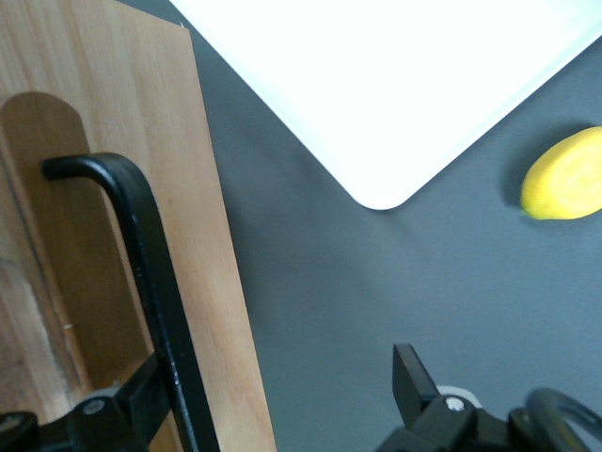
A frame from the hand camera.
Distance of the lemon at [563, 174] from the lens? [cm]
26.9
Is the surface at [571, 265] or the surface at [87, 265] the nearer one?
surface at [87, 265]
Quick check: how far is the surface at [25, 72] from the lemon at [563, 174]? [cm]
32.3
Which is the more distant of the surface at [196, 20] and the surface at [219, 280]?
surface at [196, 20]
